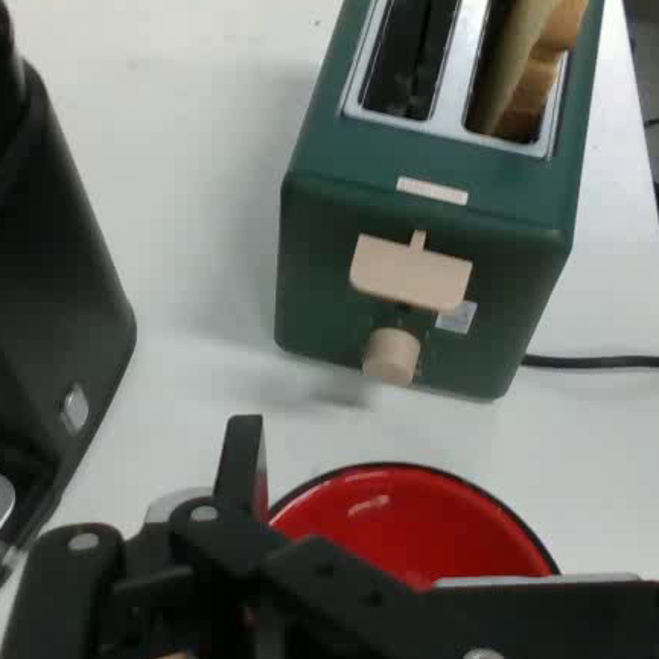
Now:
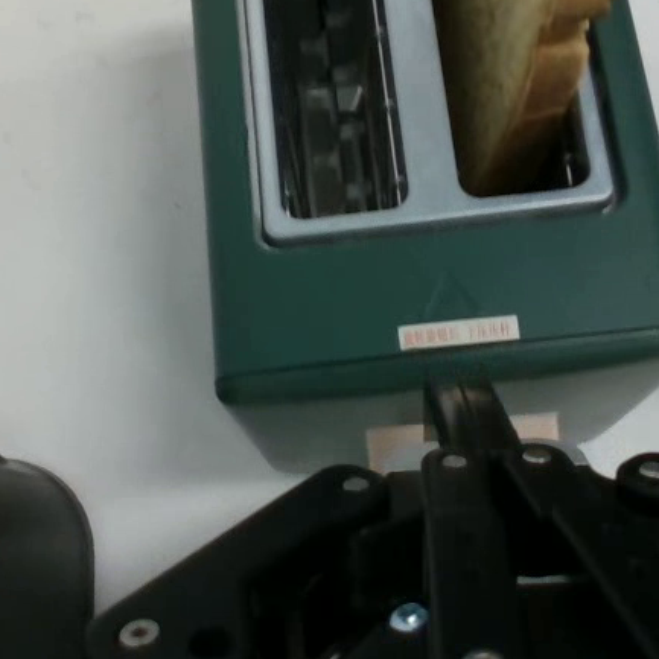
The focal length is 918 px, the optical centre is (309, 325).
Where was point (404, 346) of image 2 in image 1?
[398, 187]
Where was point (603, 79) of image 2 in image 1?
[564, 103]
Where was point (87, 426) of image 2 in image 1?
[155, 279]
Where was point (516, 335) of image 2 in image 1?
[464, 203]
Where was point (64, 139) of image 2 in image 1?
[211, 106]
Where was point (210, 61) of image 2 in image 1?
[343, 24]
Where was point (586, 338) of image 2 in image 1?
[504, 218]
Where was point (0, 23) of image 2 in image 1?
[196, 27]
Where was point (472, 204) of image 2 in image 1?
[465, 134]
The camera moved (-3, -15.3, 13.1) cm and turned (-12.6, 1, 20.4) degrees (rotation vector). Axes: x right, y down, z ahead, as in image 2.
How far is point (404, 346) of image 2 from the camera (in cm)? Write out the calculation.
Match in image 1: (398, 187)
Lens distortion: small
With the camera's turn undone = (398, 187) rotated by (12.6, -1, -20.4) degrees = (293, -47)
Parallax in y = -47 - 346 = -393 px
Pixels from centre = -47 - 325 = -372 px
Depth = (focal length × move down - pixels from centre × move ahead) / parallax = (918 × (-15.3) - (-372) × 13.1) / (-393) = (-14045.4 - (-4873.2)) / (-393) = -9172.2 / (-393) = 23.3 cm
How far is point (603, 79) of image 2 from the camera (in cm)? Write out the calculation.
Match in image 1: (564, 103)
Lens distortion: small
With the camera's turn undone = (564, 103) rotated by (12.6, -1, -20.4) degrees = (431, -203)
Parallax in y = -203 - 79 = -282 px
Pixels from centre = -203 - 325 = -528 px
Depth = (focal length × move down - pixels from centre × move ahead) / parallax = (918 × (-15.3) - (-528) × 13.1) / (-282) = (-14045.4 - (-6916.8)) / (-282) = -7128.6 / (-282) = 25.3 cm
